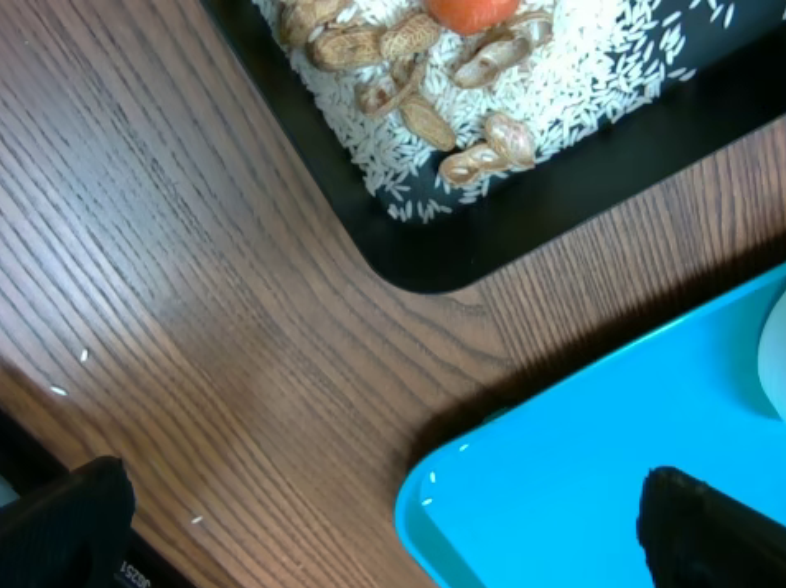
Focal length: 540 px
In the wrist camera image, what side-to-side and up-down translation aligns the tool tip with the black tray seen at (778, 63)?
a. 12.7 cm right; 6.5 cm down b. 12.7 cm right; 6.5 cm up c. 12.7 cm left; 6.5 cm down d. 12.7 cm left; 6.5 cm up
b
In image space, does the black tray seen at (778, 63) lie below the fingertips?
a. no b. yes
a
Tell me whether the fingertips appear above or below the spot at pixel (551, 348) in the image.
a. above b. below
b
